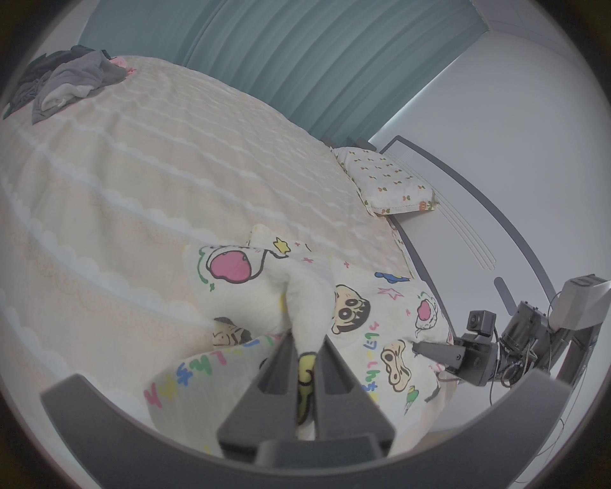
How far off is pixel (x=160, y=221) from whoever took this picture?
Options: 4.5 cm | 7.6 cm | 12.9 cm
12.9 cm
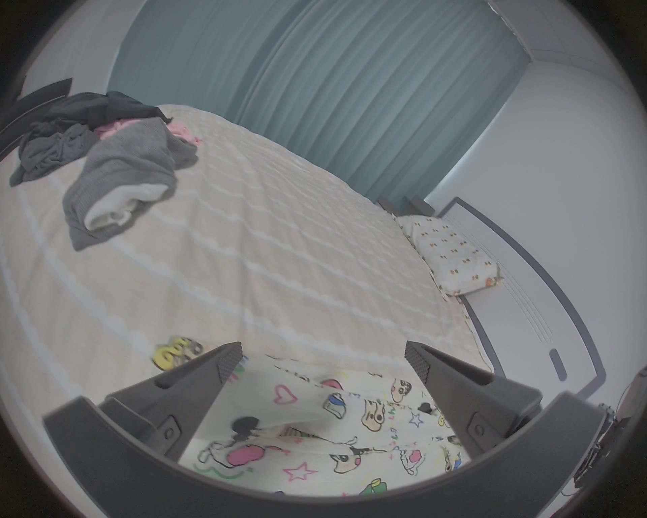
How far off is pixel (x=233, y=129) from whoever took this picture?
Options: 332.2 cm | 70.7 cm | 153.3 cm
70.7 cm
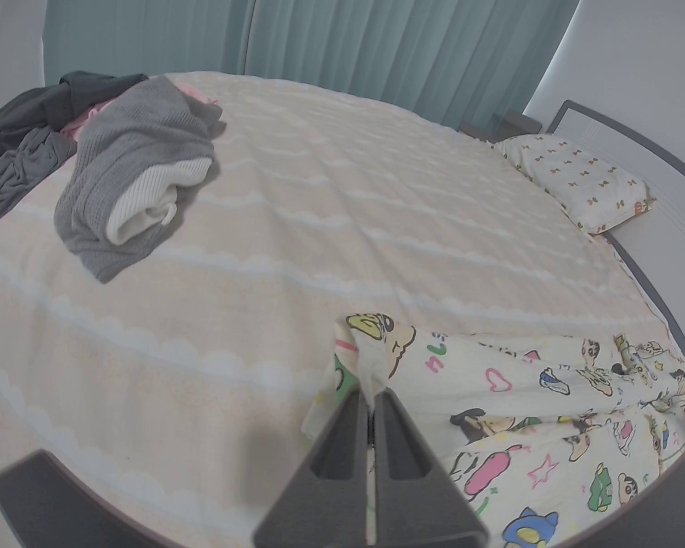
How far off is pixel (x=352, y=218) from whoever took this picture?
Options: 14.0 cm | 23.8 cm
23.8 cm
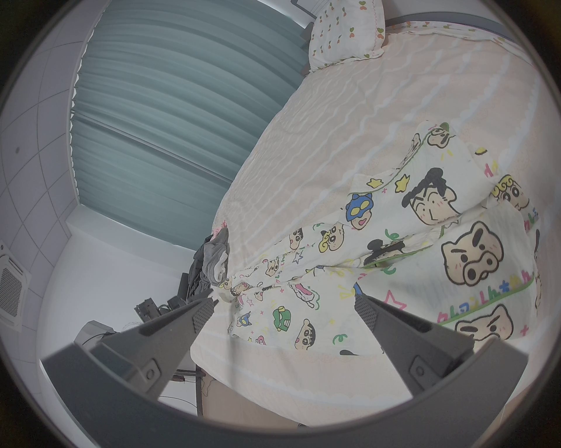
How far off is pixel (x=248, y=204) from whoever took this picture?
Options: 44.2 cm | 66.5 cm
66.5 cm
